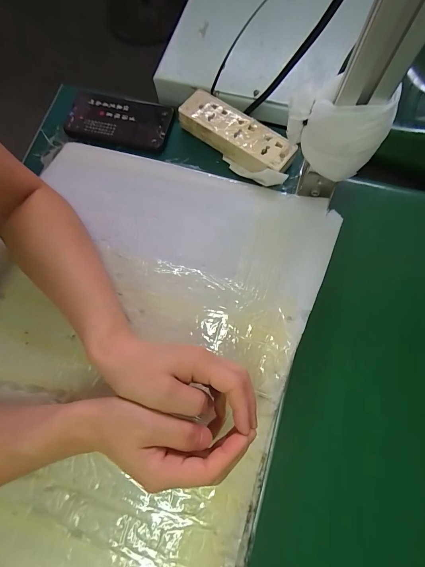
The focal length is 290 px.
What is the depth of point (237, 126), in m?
0.383
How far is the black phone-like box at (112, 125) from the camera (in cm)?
43.0
